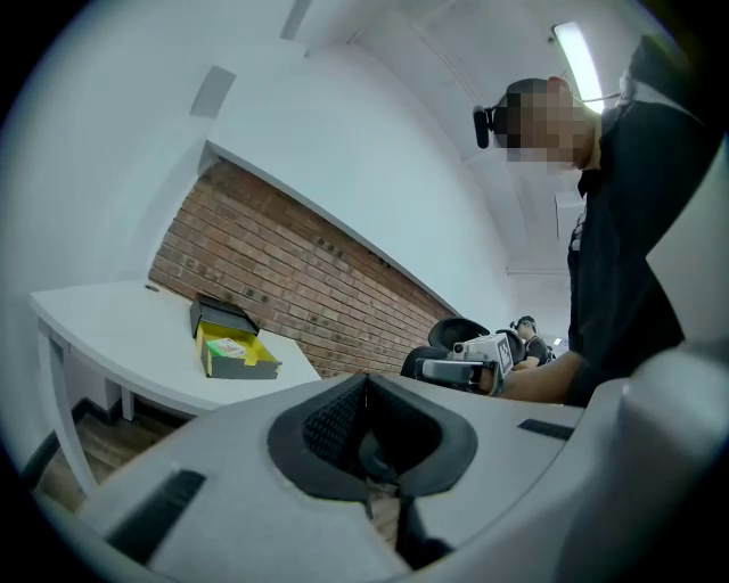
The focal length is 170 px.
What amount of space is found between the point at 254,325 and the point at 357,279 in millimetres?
670

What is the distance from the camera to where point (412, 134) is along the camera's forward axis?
1113 millimetres

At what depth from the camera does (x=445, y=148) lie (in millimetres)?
1386

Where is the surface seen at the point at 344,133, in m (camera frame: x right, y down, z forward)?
(-0.115, -0.920, 0.800)

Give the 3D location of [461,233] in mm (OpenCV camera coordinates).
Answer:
(984, -571, 1557)

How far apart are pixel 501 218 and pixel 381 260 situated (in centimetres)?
232.8

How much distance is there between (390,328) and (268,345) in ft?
2.880

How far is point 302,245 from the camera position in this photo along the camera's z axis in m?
0.889

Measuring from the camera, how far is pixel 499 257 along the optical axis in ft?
7.779

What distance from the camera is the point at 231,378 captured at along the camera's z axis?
31.2cm

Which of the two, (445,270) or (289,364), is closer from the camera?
(289,364)

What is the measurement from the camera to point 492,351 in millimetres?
230

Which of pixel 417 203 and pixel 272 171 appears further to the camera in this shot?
pixel 417 203

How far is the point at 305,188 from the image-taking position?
731 millimetres

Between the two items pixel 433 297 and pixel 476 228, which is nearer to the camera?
pixel 433 297

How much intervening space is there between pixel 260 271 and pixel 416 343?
1.332m

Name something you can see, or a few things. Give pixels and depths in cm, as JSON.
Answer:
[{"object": "container", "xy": [234, 350], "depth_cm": 39.8}]

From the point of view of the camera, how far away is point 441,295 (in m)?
1.391
